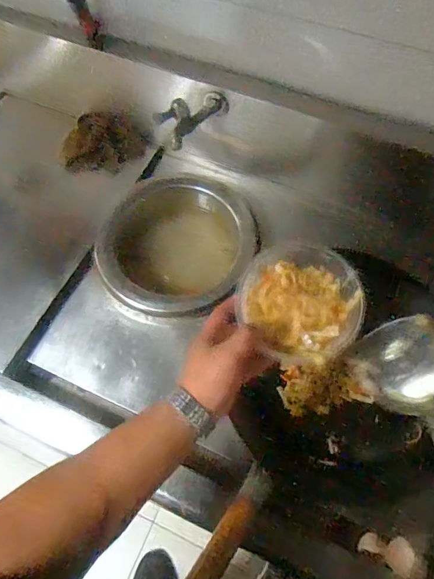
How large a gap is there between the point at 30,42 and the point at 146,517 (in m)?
1.308

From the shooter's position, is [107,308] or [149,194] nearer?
[107,308]

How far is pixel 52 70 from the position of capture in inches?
45.22

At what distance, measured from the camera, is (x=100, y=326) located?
2.567 ft

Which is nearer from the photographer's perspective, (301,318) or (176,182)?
(301,318)

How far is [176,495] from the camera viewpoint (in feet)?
2.138

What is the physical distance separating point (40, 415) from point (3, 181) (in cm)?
64.1

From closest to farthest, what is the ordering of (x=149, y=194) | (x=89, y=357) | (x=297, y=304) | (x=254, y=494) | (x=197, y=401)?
(x=197, y=401), (x=297, y=304), (x=254, y=494), (x=89, y=357), (x=149, y=194)

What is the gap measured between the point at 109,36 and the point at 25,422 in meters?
0.996

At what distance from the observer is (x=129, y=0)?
733mm

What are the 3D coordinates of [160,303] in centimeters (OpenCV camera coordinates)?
(-10.4, 2.4, 81.4)

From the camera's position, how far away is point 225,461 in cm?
67.2

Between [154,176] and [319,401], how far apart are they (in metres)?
0.540

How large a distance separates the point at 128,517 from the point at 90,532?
4.0 cm

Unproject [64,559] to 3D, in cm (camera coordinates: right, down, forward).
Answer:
(-12.6, 22.2, 37.6)

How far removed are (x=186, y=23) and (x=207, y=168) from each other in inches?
11.01

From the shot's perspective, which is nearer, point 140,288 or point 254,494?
point 254,494

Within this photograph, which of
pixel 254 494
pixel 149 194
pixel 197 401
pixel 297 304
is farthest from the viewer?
pixel 149 194

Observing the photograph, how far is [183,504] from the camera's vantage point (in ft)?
2.147

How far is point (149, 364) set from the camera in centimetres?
79.7

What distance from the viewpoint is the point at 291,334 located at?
0.502 m

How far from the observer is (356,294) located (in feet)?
1.601

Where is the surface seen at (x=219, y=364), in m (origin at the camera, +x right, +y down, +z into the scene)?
(0.003, 0.075, 0.449)
